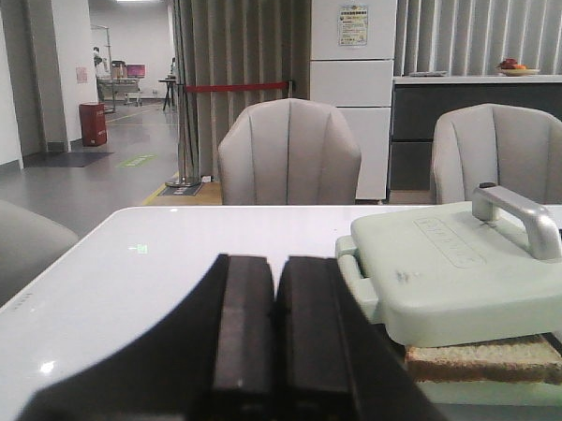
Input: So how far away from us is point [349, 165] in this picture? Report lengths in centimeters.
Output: 151.6 centimeters from the camera.
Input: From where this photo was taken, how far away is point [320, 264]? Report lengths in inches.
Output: Roughly 4.4 inches from the viewpoint.
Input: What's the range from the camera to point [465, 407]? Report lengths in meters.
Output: Looks like 0.390 meters.
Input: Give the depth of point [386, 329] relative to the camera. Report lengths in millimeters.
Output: Its depth is about 374 millimeters.
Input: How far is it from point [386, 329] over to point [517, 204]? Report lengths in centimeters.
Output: Roughly 16.8 centimeters in a straight line.
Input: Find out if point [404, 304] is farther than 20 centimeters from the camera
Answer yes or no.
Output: Yes
